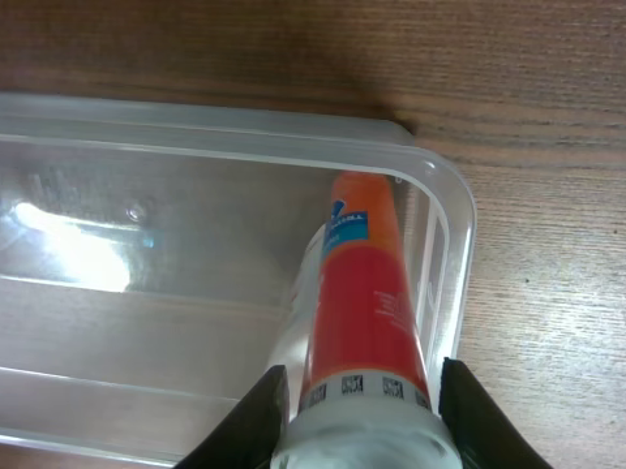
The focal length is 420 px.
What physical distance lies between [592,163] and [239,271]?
7.49 inches

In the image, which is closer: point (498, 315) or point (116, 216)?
point (498, 315)

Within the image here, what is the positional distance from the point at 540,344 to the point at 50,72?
0.297 meters

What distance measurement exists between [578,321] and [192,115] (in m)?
0.229

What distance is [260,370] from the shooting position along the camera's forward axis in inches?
10.96

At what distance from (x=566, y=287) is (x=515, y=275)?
0.028m

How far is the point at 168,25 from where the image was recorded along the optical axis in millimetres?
198

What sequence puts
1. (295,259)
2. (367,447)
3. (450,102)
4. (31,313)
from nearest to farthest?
1. (367,447)
2. (450,102)
3. (295,259)
4. (31,313)

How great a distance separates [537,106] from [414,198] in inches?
2.72

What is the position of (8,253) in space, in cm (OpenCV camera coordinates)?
(-18.7, 1.2, 27.5)

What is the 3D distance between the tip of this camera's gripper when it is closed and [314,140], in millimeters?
61

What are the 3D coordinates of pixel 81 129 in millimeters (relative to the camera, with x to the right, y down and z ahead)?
(-62, -28, 119)

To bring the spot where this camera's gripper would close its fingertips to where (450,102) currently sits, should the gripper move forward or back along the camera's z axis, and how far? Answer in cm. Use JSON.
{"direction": "forward", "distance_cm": 9.2}

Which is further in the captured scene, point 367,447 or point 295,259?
point 295,259

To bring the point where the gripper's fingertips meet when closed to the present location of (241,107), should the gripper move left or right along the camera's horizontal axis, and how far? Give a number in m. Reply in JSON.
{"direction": "left", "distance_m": 0.042}

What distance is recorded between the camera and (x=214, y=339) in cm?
27.4

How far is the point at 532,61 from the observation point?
17.3 cm

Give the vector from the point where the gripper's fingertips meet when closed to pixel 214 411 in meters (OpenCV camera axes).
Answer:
(-0.076, 0.089, 0.208)

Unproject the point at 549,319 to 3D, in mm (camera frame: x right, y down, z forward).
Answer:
(130, 47, 222)

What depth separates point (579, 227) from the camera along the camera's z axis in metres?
0.198

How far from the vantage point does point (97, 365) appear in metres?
0.305

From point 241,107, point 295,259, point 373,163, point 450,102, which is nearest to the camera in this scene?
point 373,163

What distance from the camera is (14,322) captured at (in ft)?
0.988

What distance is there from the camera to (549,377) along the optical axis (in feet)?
0.779

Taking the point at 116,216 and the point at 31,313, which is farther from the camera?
the point at 31,313

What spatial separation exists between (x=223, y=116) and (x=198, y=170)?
33 millimetres

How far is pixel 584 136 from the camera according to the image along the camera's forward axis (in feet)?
0.592
